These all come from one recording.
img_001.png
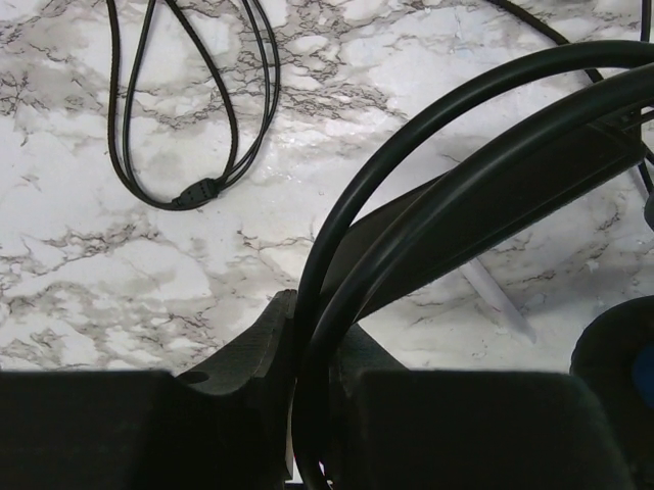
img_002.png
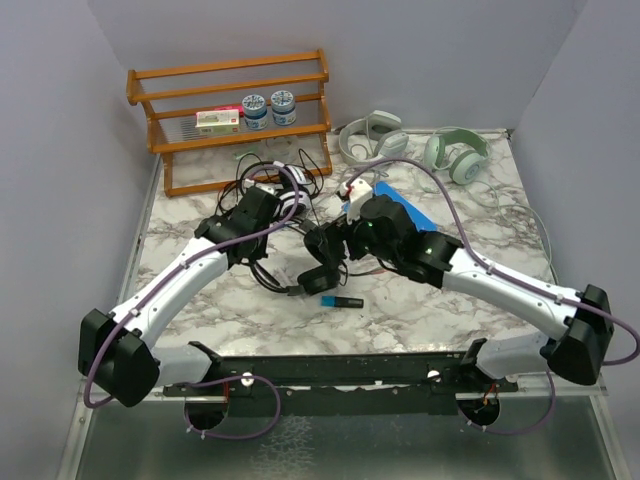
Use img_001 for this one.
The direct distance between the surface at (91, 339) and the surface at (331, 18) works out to 30.9 cm.
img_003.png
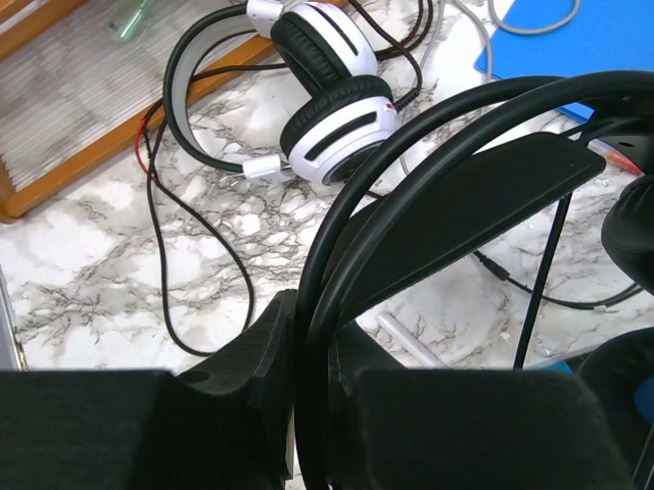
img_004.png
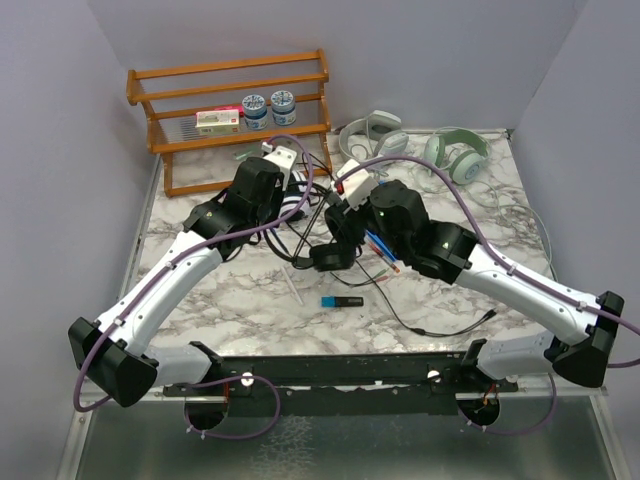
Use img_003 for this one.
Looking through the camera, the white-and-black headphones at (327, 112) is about 29.4 cm away.
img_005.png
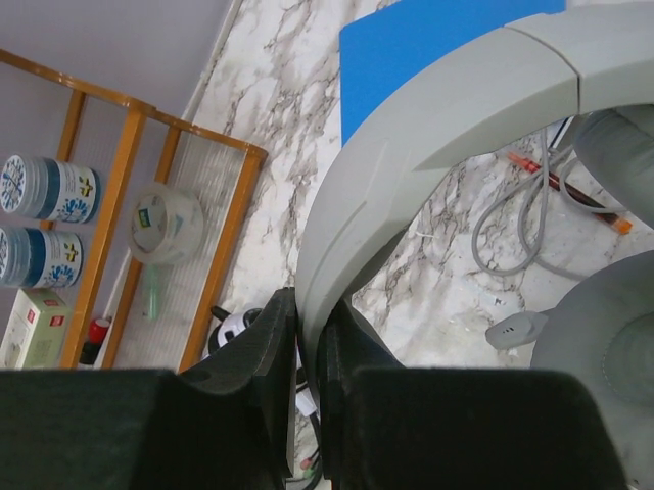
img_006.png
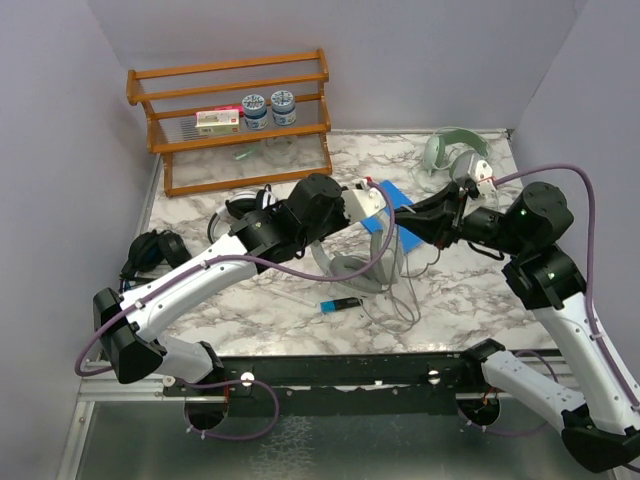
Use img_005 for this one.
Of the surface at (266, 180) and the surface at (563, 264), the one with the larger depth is the surface at (266, 180).
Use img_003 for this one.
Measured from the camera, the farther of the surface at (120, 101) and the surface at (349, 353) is the surface at (120, 101).
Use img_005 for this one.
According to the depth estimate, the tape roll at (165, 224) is 52.4 cm from the camera.
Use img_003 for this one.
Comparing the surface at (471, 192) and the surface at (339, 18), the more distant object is the surface at (339, 18).
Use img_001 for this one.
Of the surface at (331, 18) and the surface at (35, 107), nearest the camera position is the surface at (331, 18).
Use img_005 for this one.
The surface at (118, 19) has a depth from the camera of 48.7 cm.
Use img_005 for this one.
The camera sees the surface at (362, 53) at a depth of 45.0 cm.
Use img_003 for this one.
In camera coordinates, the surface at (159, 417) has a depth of 3.2 cm.
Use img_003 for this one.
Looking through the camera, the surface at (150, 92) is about 42.6 cm away.
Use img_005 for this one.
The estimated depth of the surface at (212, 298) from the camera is 53.1 cm.
